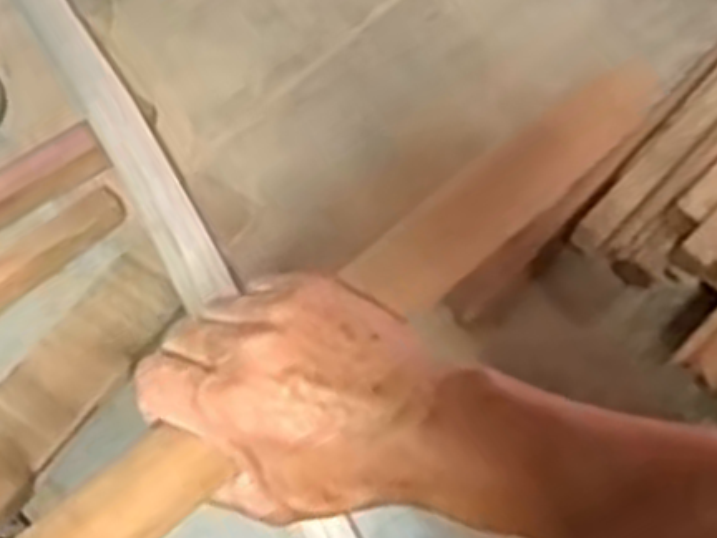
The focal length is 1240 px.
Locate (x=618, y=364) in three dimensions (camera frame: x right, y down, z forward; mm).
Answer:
(319, 120, 1687)

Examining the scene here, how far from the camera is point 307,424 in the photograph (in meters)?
0.464

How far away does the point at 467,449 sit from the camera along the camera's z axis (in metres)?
0.451

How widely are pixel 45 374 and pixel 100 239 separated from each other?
22.6cm

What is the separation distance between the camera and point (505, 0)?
6.220ft

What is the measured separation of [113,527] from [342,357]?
10.7 centimetres

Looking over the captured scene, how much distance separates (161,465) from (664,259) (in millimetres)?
1169

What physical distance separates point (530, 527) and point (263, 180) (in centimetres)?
132.8

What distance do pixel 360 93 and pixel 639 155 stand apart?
377 mm

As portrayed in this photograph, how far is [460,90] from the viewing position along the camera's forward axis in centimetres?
176.5

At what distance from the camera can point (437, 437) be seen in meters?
0.456

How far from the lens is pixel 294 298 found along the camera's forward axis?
48.5 centimetres

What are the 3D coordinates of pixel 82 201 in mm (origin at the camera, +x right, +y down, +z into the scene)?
(-369, -90, 1630)

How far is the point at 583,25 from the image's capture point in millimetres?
1855

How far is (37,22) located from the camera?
1.676m

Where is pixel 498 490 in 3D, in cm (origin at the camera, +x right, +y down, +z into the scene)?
(4.6, 7.6, 44.6)

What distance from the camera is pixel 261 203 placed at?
5.691 feet
